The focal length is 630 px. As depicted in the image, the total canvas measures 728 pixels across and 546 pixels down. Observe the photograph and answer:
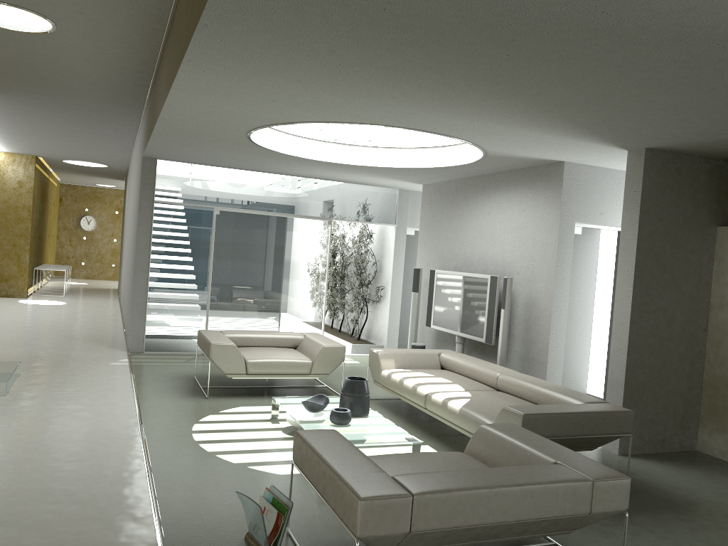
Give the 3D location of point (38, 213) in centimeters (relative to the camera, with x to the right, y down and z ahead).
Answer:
(-815, -148, 1575)

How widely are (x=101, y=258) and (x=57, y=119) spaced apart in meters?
13.7

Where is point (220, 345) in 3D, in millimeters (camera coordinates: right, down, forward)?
(-1465, 738, 6447)

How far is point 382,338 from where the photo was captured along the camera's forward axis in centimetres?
1035

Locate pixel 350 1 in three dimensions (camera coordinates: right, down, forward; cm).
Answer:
(-6, -121, 281)

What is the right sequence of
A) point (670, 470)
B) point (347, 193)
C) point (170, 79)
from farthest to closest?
1. point (347, 193)
2. point (670, 470)
3. point (170, 79)

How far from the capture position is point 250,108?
512 centimetres

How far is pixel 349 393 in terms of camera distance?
537 cm

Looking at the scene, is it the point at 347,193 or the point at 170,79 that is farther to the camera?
the point at 347,193

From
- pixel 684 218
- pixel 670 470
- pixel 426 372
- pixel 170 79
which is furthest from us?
pixel 426 372

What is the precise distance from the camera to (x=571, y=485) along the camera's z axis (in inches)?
119

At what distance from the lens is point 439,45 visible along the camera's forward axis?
10.8 feet

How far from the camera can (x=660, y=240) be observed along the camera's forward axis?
220 inches

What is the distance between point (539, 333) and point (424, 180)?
3154 millimetres

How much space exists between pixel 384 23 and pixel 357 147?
476 cm

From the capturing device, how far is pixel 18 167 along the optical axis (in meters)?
14.4

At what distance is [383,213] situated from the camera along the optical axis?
33.0ft

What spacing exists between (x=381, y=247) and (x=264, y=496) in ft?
24.4

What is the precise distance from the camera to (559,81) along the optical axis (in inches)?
148

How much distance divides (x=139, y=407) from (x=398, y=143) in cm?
419

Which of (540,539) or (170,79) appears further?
(170,79)

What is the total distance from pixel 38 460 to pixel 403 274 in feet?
22.5

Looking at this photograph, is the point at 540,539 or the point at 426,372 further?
the point at 426,372
